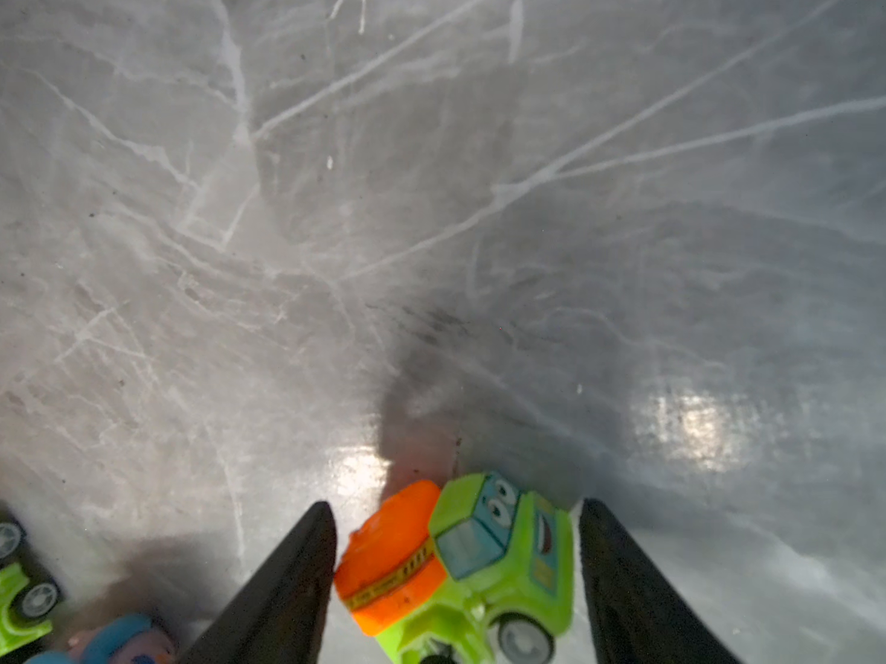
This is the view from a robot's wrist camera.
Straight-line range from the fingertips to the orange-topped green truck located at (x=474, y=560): 1.3 centimetres.
